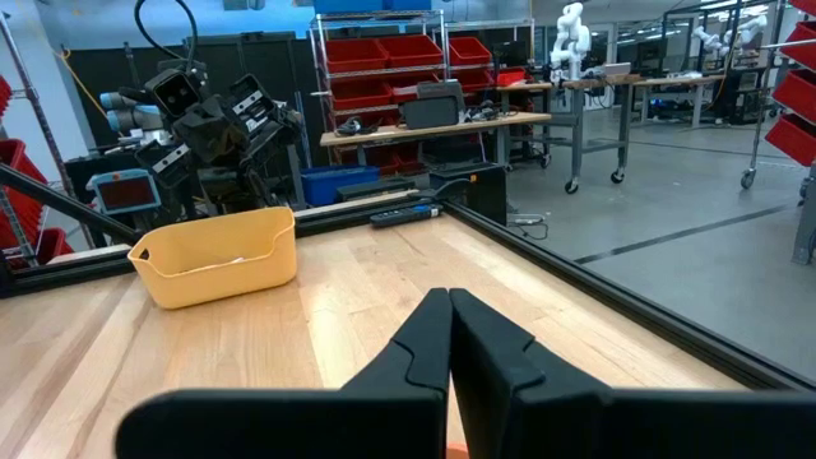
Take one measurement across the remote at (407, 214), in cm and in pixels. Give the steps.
True span ≈ 13.4 cm
Edges: (371, 222), (441, 208)
Span in the image = √((441 - 371)² + (222 - 208)²) = 71 px
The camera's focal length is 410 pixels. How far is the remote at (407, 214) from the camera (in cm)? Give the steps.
Depth = focal length · true span / span in the image = 410 · 13.4 / 71 = 77.4 cm
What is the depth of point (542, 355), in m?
0.068
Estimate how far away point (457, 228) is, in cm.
70.6
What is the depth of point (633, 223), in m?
2.905
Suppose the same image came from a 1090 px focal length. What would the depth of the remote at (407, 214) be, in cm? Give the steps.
Depth = focal length · true span / span in the image = 1090 · 13.4 / 71 = 205.7 cm
